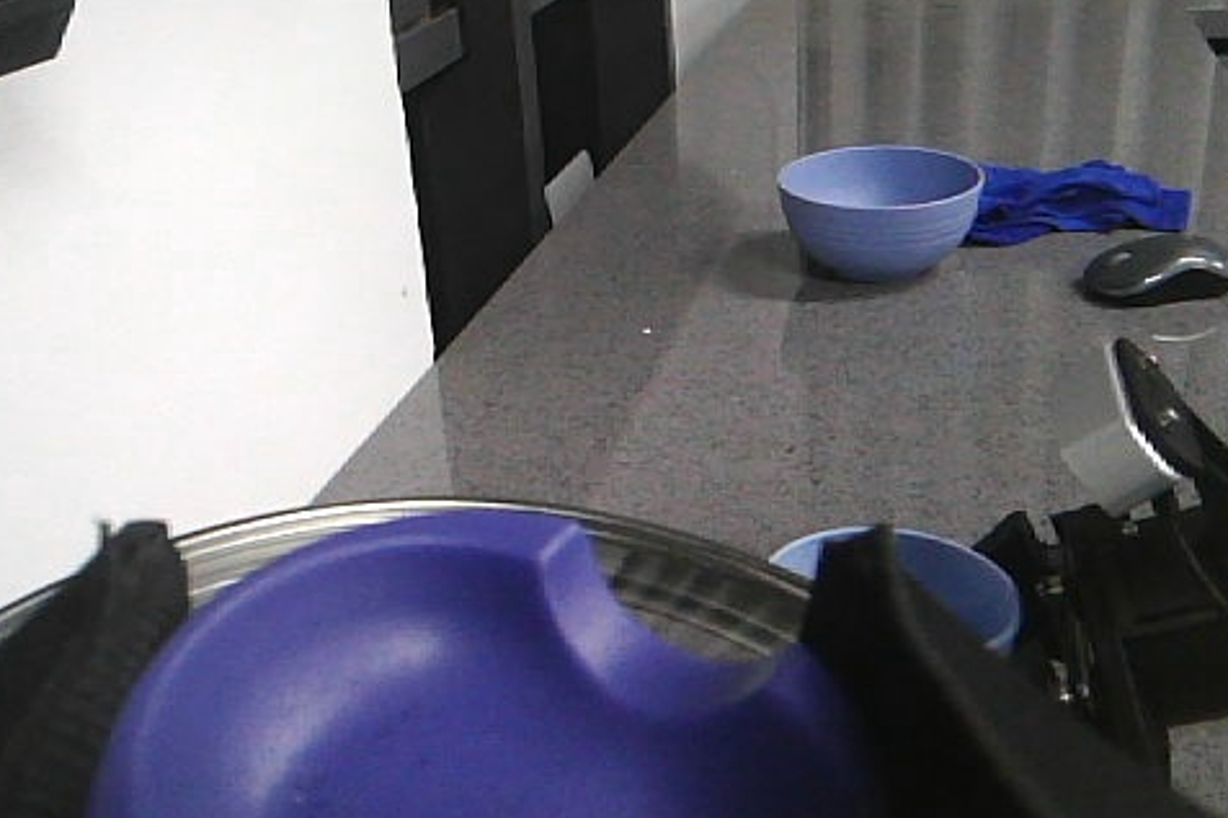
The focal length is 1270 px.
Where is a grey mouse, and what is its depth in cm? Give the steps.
Position in the image: (1157, 269)
Edges: (1152, 236), (1161, 302)
Size in pixels = √((1161 - 1152)² + (302 - 236)²) = 67 px
Actual size ≈ 4.7 cm
Distance = focal length · actual size / size in pixels = 1270 · 4.7 / 67 = 89.1 cm
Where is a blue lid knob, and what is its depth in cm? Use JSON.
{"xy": [455, 728], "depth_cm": 10.8}
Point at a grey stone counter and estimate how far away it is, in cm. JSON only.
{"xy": [762, 393], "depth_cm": 78.7}
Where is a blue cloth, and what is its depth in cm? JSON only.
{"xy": [1071, 197], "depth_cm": 99.1}
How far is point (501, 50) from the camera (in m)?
1.674
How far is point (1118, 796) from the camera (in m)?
0.075
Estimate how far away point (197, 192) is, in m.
0.593
